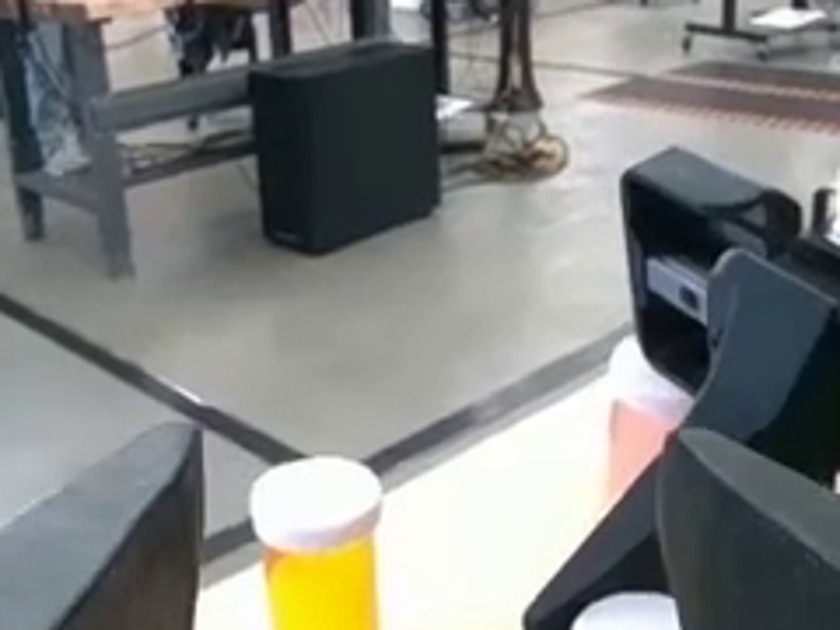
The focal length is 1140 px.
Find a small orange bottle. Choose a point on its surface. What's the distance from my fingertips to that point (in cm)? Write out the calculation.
Where the fingertips would meet: at (455, 484), depth ≈ 11.0 cm
Small orange bottle: at (316, 498), depth ≈ 22.6 cm
Forward = object depth − fingertip depth = 22.6 − 11.0 = 11.6 cm
Right of the fingertips ≈ -1.7 cm
Down from the fingertips ≈ 2.3 cm
Distance = √(forward² + right² + down²) = √(11.6² + (-1.7)² + 2.3²) = 11.9 cm
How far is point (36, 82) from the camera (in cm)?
365.2
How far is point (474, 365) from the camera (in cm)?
272.3
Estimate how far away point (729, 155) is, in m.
4.20
